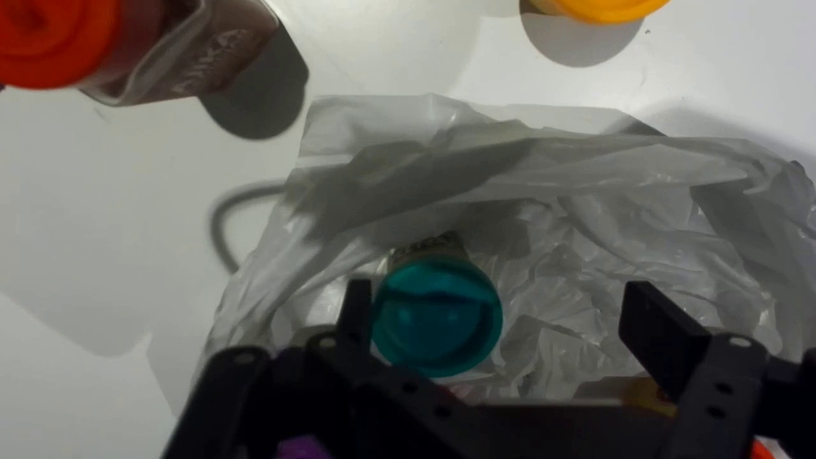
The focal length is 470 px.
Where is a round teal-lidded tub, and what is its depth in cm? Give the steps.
Position in the image: (437, 318)
Opposite edges: (409, 245), (455, 374)
Size in the image = √((455 − 409)² + (374 − 245)²) = 137 px
Real size ≈ 5.4 cm
Depth = focal length × real size / size in the image = 470 × 5.4 / 137 = 18.5 cm
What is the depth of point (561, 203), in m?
0.20
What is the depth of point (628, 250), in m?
0.21
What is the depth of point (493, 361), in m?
0.23
